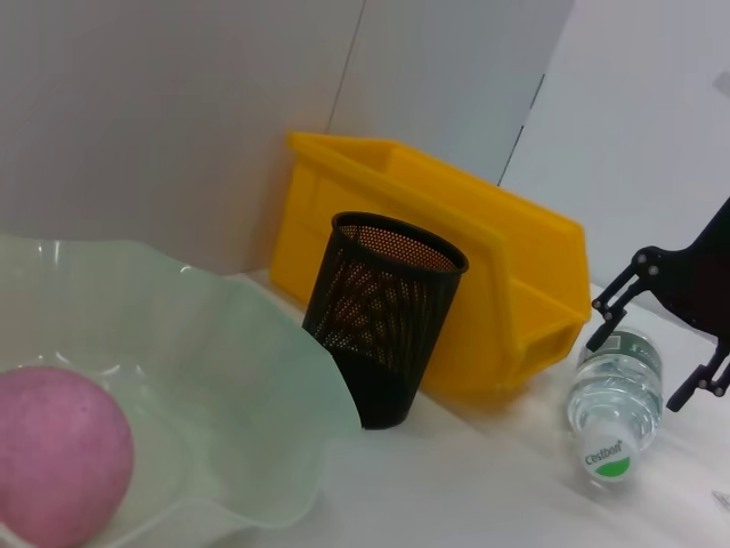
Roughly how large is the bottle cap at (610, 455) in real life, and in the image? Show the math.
Physical span ≈ 3.4 cm
Endpoints: (610, 420), (610, 481)
Span in pixels = 481 − 420 = 61 px
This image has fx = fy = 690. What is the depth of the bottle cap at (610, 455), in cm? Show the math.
Distance from the camera = focal length × physical span ÷ span in pixels = 690 × 3.4 ÷ 61 = 38.5 cm
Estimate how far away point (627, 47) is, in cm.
80.2
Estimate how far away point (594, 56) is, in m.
0.820
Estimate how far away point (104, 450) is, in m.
0.241
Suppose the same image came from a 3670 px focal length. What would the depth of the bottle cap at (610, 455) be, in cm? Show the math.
Distance from the camera = focal length × physical span ÷ span in pixels = 3670 × 3.4 ÷ 61 = 204.6 cm
